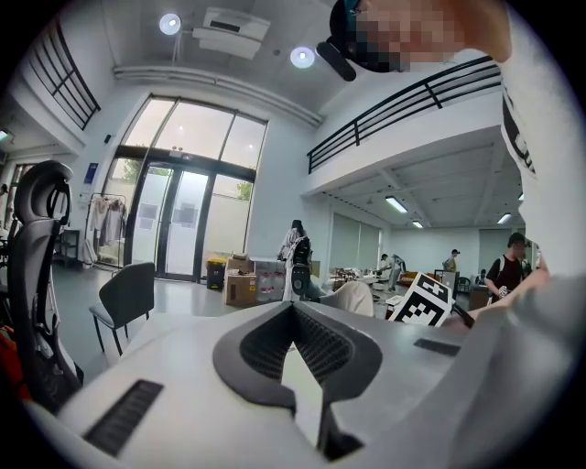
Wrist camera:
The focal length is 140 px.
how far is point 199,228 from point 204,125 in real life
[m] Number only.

2.66

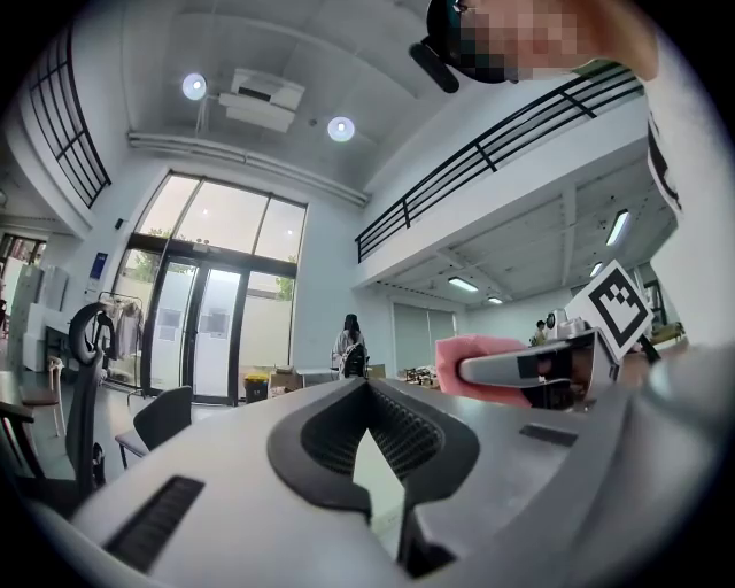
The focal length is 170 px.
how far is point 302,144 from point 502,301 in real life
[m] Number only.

7.87

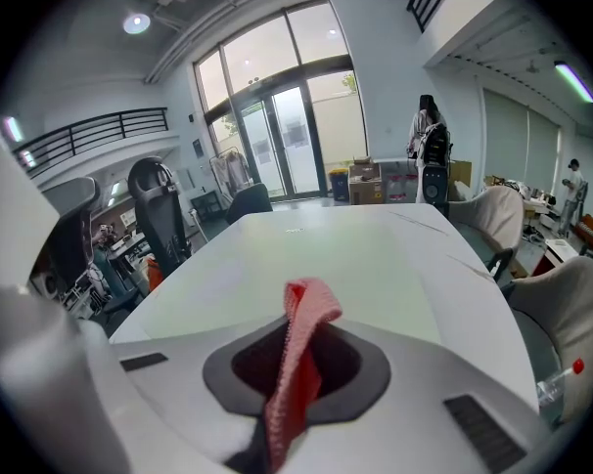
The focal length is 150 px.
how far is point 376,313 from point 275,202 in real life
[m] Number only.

3.78

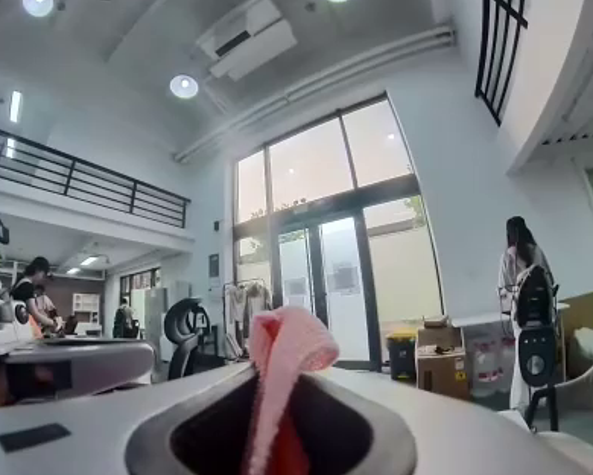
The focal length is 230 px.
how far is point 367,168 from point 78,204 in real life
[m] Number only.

4.81

